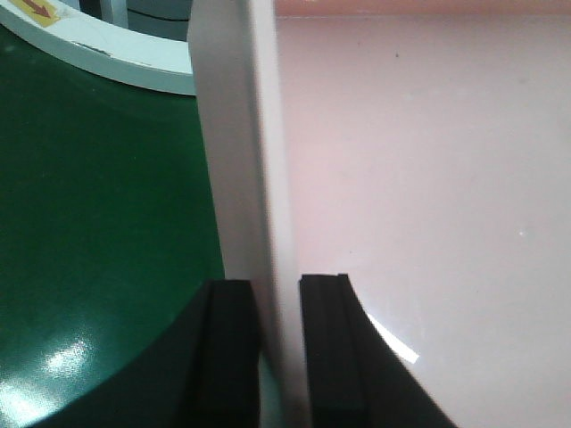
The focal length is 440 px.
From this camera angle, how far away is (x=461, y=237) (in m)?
0.22

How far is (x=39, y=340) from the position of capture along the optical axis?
326mm

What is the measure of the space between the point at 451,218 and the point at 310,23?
0.384 ft

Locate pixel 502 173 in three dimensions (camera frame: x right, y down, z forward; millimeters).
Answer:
(117, -11, 230)

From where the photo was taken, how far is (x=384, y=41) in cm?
22.3

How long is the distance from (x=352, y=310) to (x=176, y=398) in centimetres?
3.9

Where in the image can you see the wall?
[259,178]

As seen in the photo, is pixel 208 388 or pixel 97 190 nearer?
pixel 208 388

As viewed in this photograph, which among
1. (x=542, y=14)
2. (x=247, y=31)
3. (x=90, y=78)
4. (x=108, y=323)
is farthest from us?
(x=90, y=78)

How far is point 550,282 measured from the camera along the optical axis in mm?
227

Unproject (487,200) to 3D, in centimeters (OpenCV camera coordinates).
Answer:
(10.7, 0.3, 22.6)

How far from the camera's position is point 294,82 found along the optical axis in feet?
0.68

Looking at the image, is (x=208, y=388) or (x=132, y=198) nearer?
(x=208, y=388)

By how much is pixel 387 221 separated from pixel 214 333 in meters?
0.14

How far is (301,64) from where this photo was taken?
21.1 cm

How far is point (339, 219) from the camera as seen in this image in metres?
0.21

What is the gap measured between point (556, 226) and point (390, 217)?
9.4 centimetres

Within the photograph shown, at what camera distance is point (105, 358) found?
331 millimetres
